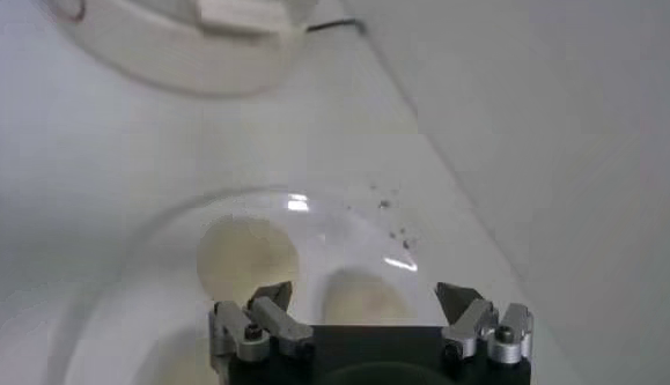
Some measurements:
farther-by the surface at (642, 163) vs the surface at (108, 284) (inches): 2.6
direct distance the surface at (96, 354)–the surface at (587, 235) (inches): 18.6
the surface at (587, 235)/the surface at (96, 354) farther from lens: surface at (587, 235)
